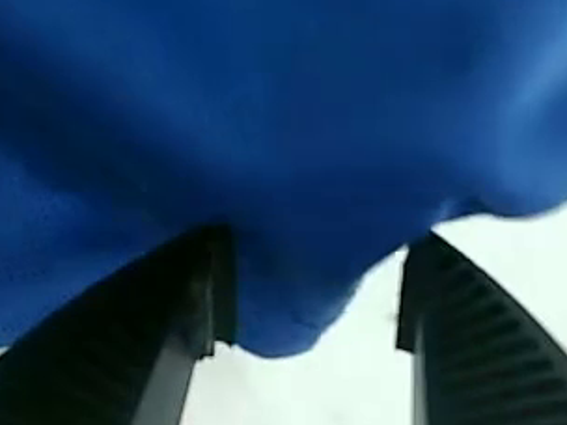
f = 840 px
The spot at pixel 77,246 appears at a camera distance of 0.147 m.
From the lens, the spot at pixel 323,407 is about 0.172 m away.
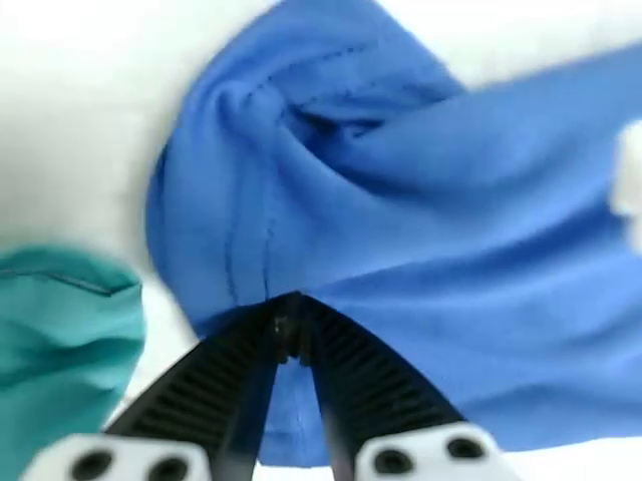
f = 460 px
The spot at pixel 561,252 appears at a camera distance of 0.120 m.
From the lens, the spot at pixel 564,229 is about 0.120 m away.
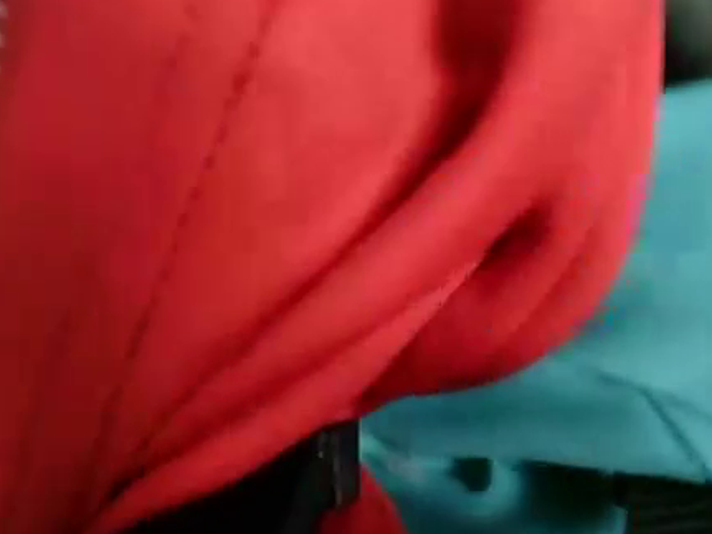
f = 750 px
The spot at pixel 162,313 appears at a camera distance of 0.089 m.
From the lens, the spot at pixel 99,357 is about 0.090 m away.
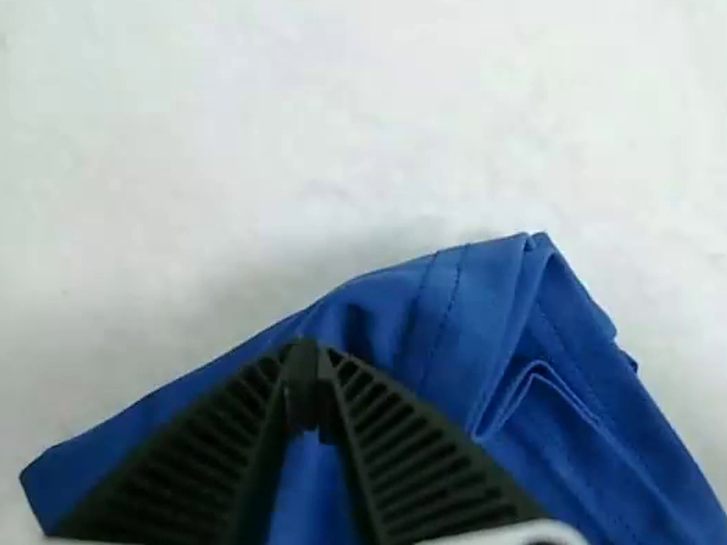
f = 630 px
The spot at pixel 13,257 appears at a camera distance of 0.171 m.
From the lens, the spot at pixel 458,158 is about 0.174 m away.
